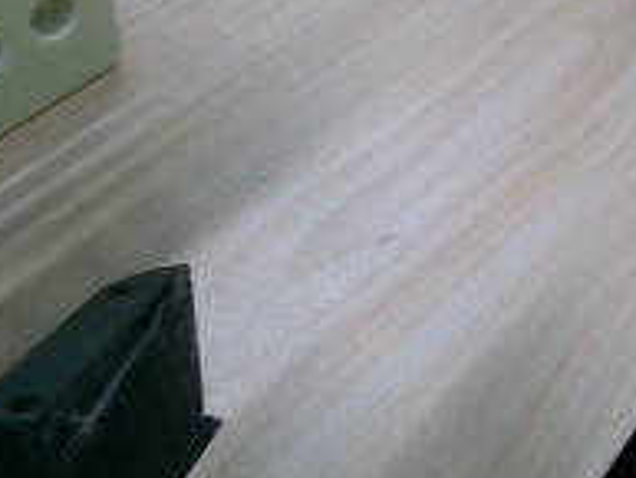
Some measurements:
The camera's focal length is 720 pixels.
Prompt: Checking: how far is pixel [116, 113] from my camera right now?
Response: ~15 cm.

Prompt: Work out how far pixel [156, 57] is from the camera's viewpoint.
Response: ~16 cm.

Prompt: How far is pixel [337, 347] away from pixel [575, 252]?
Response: ~5 cm.

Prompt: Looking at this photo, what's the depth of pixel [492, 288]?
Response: ~14 cm.

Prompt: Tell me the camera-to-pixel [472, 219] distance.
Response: ~14 cm.

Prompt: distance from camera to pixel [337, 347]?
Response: ~13 cm.

